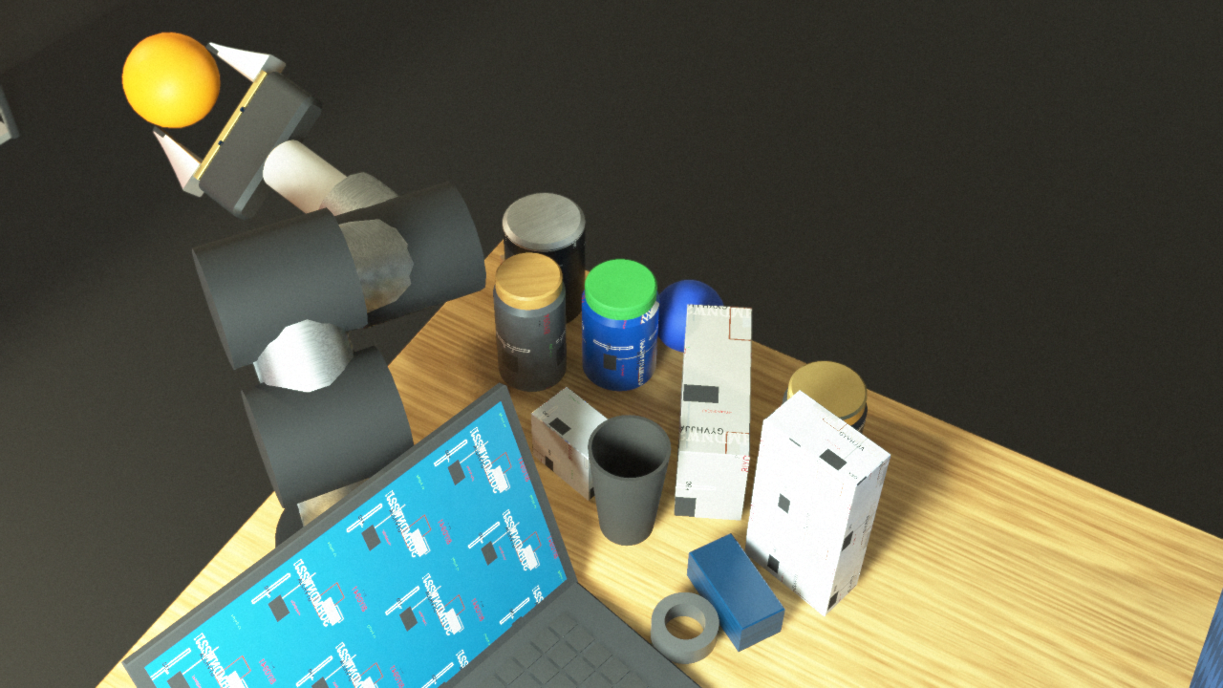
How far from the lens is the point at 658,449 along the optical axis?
1134 mm

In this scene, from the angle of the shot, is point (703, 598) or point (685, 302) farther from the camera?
point (685, 302)

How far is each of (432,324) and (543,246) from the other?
0.152 m

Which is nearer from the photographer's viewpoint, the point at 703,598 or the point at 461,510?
the point at 461,510

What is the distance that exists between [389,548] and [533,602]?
0.516 ft

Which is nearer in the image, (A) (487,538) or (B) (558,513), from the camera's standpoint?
(A) (487,538)

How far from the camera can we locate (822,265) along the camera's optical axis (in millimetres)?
2481

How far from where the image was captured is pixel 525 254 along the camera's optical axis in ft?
4.009

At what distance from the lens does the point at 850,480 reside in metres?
1.002

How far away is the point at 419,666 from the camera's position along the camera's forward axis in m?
1.042

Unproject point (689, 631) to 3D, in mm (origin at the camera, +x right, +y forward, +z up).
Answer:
(61, 1119, -226)

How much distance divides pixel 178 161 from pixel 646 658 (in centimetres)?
57.6

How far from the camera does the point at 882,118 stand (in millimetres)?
2750

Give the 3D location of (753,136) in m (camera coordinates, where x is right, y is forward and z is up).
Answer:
(0.270, 2.711, 0.396)

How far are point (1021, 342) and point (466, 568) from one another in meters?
1.544

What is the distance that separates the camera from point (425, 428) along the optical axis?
4.105 feet

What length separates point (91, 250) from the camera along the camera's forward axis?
248.3cm
